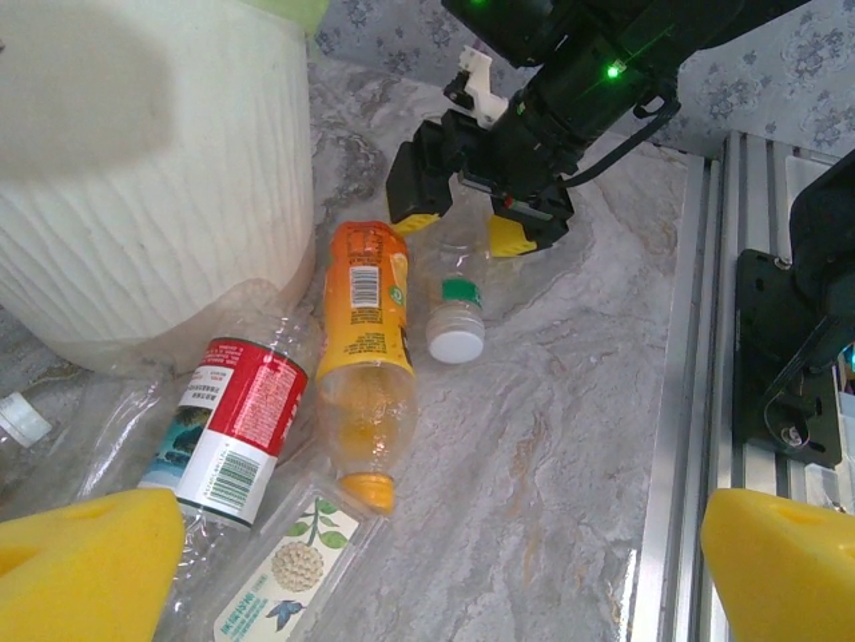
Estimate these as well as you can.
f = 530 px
- Drag the flower label at x=287, y=569 horizontally toward the nearest side edge of the frame. Which of its sides is at the back, right or left?
[A] left [B] right
- [B]
- If tape were laid horizontally from the left edge of the picture, which would it reach only using more tape, the orange bottle at x=361, y=348 or the red-labelled bottle at x=227, y=421?
[A] the orange bottle [B] the red-labelled bottle
- [A]
- To move the orange bottle at x=361, y=348 onto the spot of the red-labelled bottle at x=227, y=421 by the shortest path, which way does it go in the image, left or right?
[A] right [B] left
- [B]
